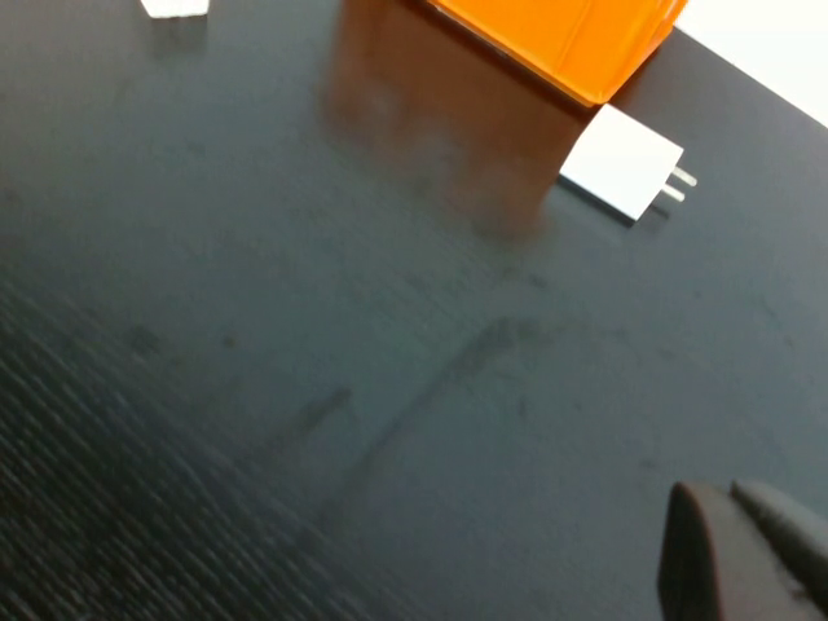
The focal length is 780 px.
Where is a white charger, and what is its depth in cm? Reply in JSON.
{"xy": [620, 163], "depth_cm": 43.8}
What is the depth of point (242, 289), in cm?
35.0
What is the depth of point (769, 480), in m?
0.37
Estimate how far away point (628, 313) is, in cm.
41.1
